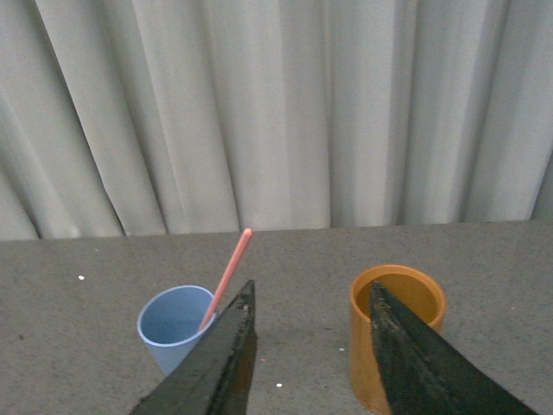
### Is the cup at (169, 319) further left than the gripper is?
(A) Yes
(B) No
(A)

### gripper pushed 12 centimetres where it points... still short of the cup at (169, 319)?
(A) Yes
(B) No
(A)

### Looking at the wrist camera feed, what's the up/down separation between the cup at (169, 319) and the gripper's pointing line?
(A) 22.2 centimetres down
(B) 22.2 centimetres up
(A)

